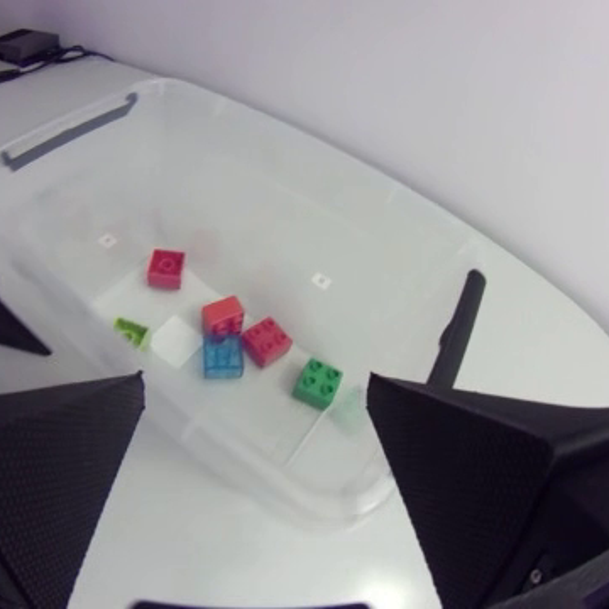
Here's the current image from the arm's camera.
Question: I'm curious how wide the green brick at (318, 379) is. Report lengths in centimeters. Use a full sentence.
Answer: The span of the green brick at (318, 379) from edge to edge is 3.4 cm.

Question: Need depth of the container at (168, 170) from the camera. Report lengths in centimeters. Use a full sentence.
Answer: The container at (168, 170) is at a depth of 32.0 cm.

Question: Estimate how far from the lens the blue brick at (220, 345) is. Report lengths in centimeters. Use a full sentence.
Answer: In camera coordinates, the blue brick at (220, 345) has a depth of 32.0 cm.

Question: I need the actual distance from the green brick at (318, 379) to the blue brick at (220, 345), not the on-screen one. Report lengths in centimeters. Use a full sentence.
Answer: The distance of the green brick at (318, 379) from the blue brick at (220, 345) is about 8.6 cm.

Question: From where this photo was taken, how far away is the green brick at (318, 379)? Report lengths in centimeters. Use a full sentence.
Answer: Along the camera's viewing axis, the green brick at (318, 379) is 30.5 cm out.

